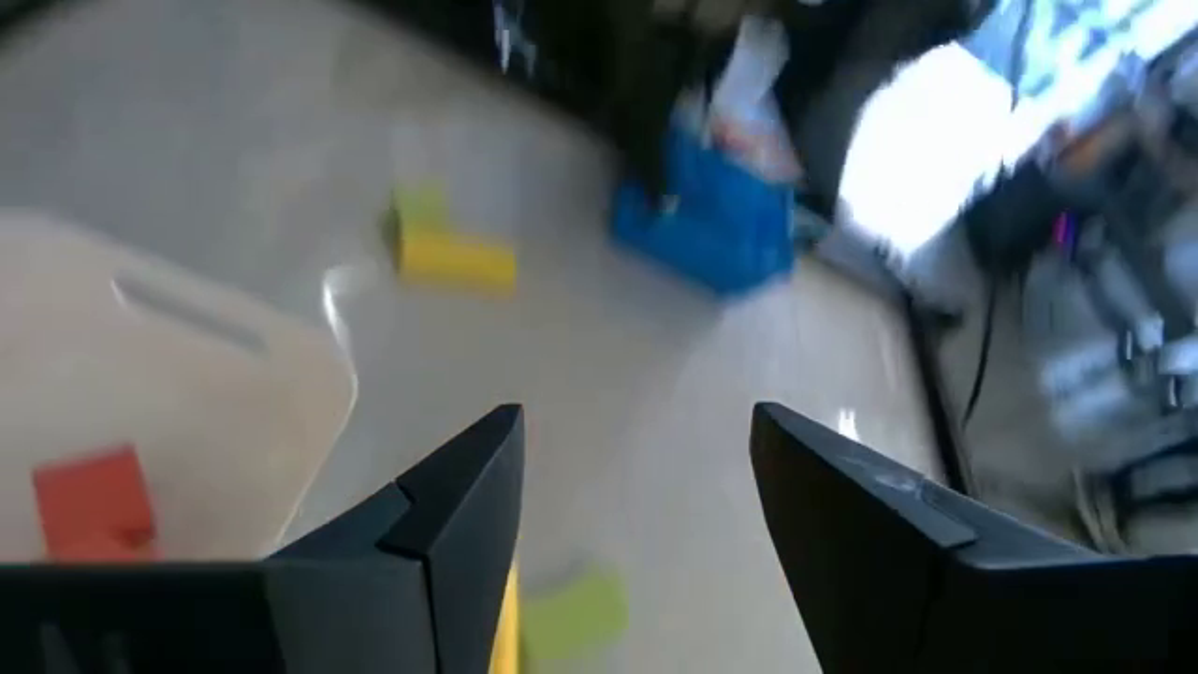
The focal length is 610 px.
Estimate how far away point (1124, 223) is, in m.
2.875
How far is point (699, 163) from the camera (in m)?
0.516
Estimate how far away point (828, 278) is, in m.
0.609
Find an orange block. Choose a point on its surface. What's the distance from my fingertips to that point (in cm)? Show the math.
Where the fingertips would meet: at (654, 434), depth ≈ 10.9 cm
Orange block: at (94, 498), depth ≈ 21.0 cm
Ahead = object depth − fingertip depth = 21.0 − 10.9 = 10.1 cm
Right of the fingertips ≈ -18.5 cm
Down from the fingertips ≈ 4.0 cm
Distance = √(ahead² + right² + down²) = √(10.1² + (-18.5)² + 4.0²) = 21.5 cm
